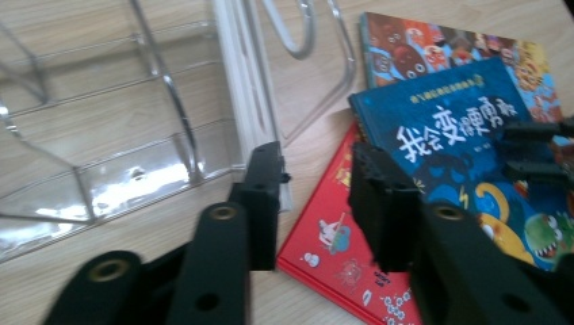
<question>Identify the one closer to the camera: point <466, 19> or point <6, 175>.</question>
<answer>point <6, 175></answer>
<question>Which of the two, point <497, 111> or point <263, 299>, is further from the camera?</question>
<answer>point <497, 111></answer>
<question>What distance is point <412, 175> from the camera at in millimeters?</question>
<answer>264</answer>
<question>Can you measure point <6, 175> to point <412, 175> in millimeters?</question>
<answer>320</answer>
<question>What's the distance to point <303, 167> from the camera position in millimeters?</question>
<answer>272</answer>
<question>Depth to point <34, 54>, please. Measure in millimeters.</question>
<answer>233</answer>
